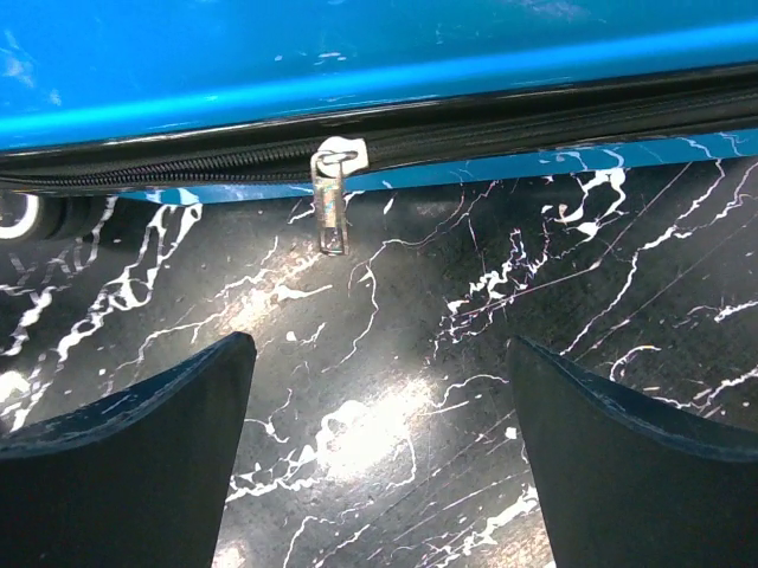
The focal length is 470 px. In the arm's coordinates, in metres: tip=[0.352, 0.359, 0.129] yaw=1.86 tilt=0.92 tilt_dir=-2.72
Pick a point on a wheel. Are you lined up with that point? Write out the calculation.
Wheel: pixel (30, 218)
Spot straight below the gripper: (416, 330)
Gap right in the picture: about -0.206 m
Gap up in the picture: about 0.062 m
Picture right, in the arm's axes = (cos(yaw), sin(yaw)) = (cos(1.86), sin(1.86)) = (-0.285, 0.958)
Picture up, in the arm's axes = (-sin(yaw), cos(yaw)) = (-0.958, -0.285)
Move = gap right * picture right + gap up * picture up = -0.206 * (-0.285, 0.958) + 0.062 * (-0.958, -0.285) = (-0.001, -0.215) m
Goal = tip + move = (0.352, 0.359) + (-0.001, -0.215) = (0.351, 0.144) m
Distance to move = sqrt((-0.001)^2 + (-0.215)^2) = 0.215 m
Lined up (within 0.02 m)? 0.215 >= 0.02, so no
